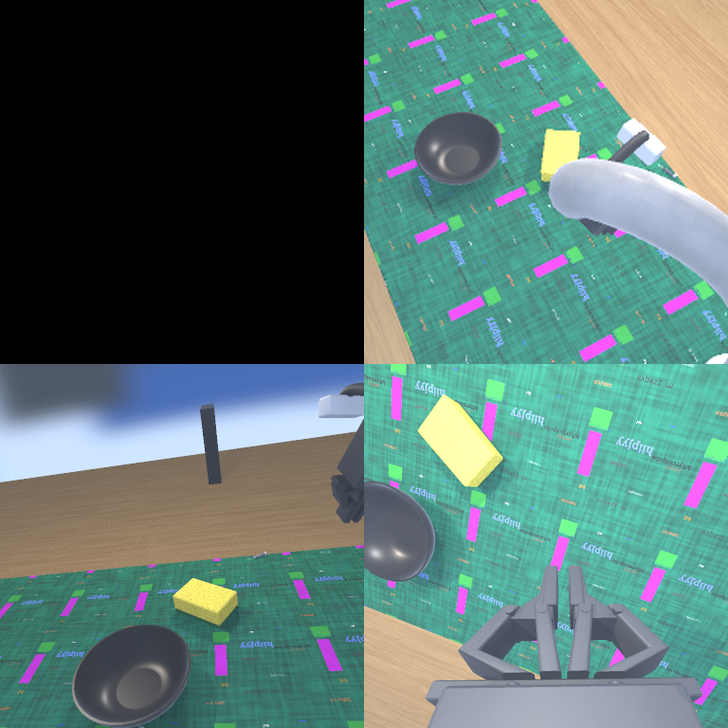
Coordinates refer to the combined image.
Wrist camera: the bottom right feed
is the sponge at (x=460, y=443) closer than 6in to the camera no
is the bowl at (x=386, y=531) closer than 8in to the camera no
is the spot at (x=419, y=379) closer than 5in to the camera no
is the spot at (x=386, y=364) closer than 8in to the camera no
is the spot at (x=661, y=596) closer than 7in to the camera no
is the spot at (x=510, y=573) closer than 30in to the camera yes
